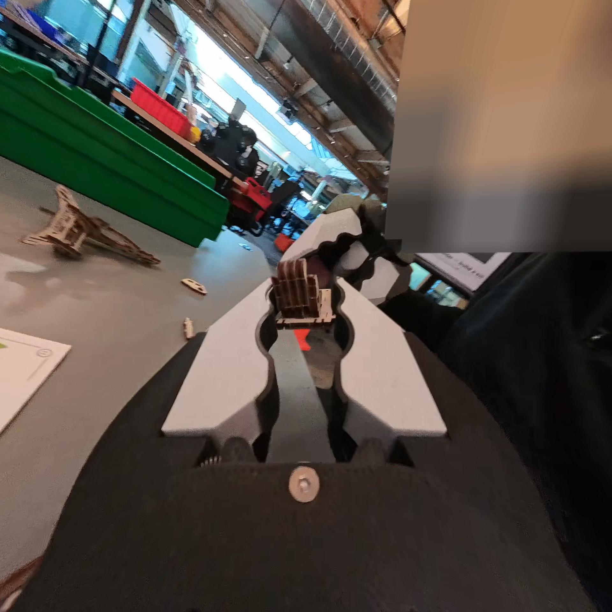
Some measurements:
camera to the spot at pixel (x=205, y=167) distance pls 63.1 inches
Between the spot at pixel (x=86, y=467) and the spot at pixel (x=366, y=56), what's closest to the camera? the spot at pixel (x=86, y=467)
Estimate the distance from the camera to the spot at pixel (x=442, y=295). 123.3 inches
In this image, which is closer: the spot at pixel (x=239, y=281) or the spot at pixel (x=194, y=289)? the spot at pixel (x=194, y=289)
Need depth of the spot at pixel (x=6, y=85) from the camera. 10.9 inches
how far apart the spot at pixel (x=366, y=56) and the spot at pixel (x=239, y=281) 158.9 inches
